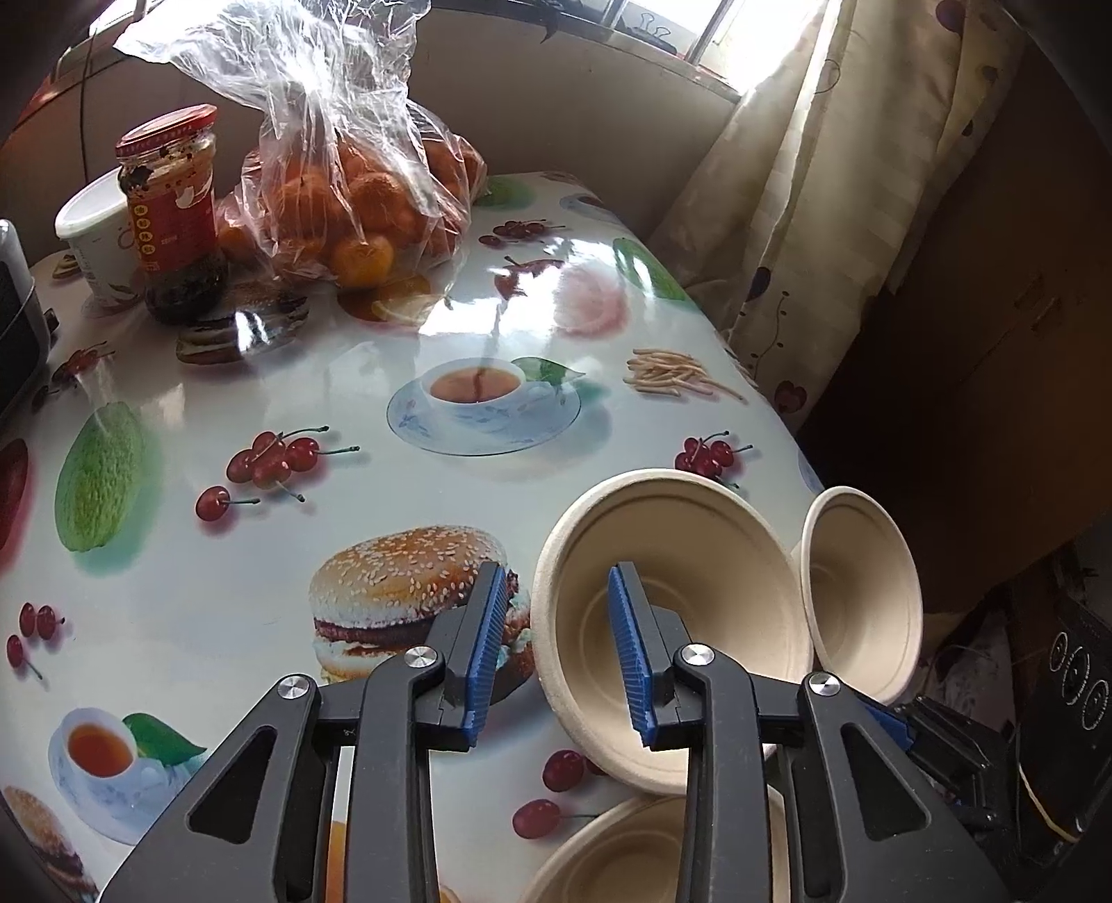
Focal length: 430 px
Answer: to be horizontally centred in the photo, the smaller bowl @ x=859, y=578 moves left.
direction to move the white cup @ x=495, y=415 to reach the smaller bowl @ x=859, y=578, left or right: right
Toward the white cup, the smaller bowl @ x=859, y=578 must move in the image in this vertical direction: up.
